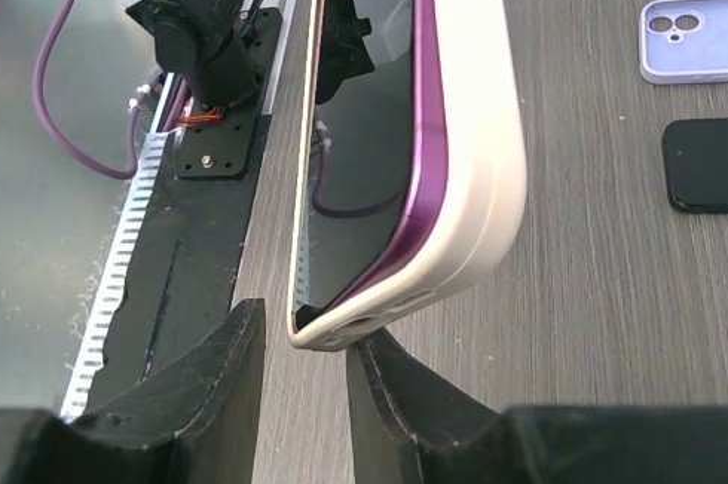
[request] Is the gripper more to the left than the black phone at 724,165 is?
[reply] Yes.
[request] Compute the distance along the gripper's forward axis from the finger tips to the black phone at 724,165. (Unit: inches) Round it.
[reply] Approximately 8 inches.
